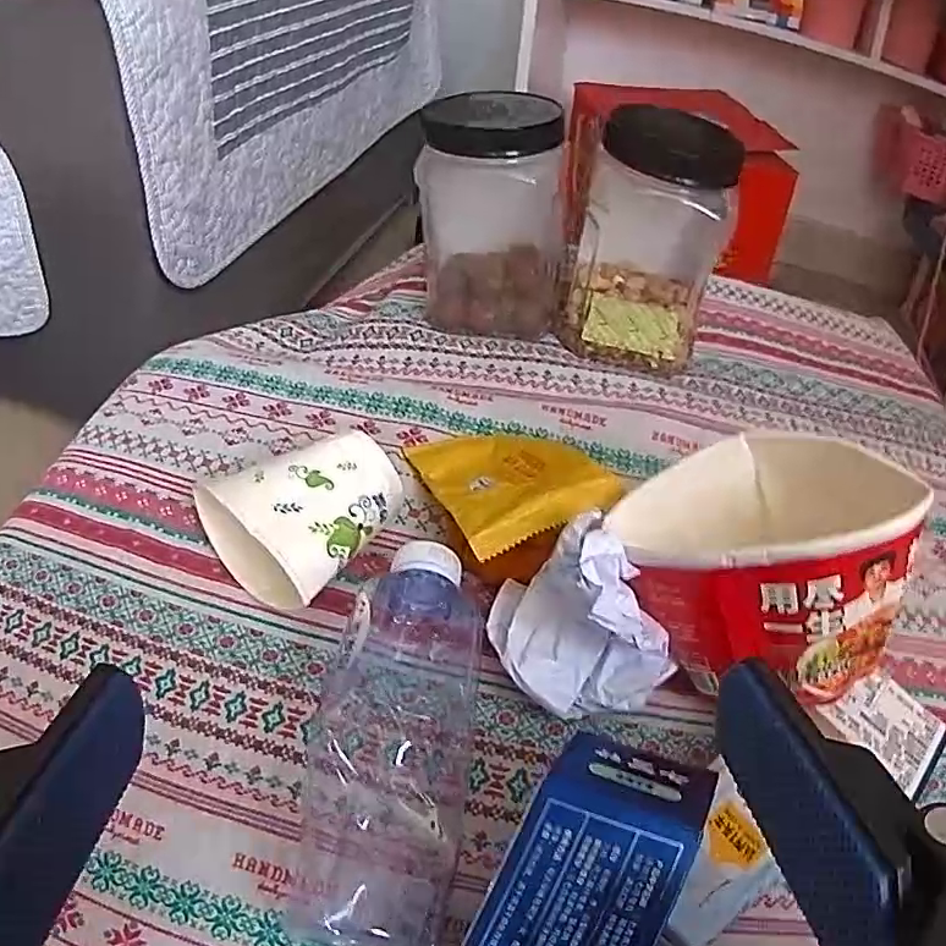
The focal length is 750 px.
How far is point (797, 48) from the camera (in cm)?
102.0
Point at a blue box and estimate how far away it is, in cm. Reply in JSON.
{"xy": [568, 907], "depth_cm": 19.8}
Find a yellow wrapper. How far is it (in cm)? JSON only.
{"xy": [507, 491], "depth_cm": 35.7}
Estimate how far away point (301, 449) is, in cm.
36.0
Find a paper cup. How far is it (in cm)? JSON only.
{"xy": [300, 516], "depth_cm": 33.1}
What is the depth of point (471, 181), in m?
0.448
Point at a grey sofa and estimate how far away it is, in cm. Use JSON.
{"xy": [55, 125], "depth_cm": 52.7}
